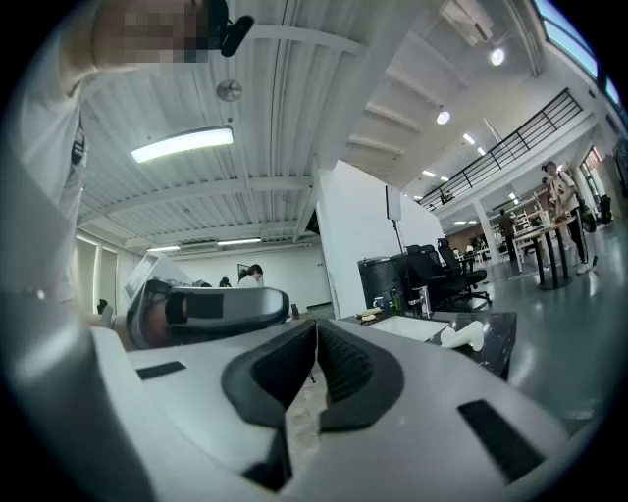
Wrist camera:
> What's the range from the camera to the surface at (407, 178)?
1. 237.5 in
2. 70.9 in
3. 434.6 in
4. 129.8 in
1
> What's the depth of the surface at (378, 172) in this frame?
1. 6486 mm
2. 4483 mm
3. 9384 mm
1
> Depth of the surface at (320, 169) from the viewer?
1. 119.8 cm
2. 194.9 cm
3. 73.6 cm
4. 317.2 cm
2
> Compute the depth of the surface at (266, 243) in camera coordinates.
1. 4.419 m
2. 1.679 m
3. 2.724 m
1
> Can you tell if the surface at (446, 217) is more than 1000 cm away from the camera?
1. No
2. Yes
1
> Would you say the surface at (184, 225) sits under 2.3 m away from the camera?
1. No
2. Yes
1
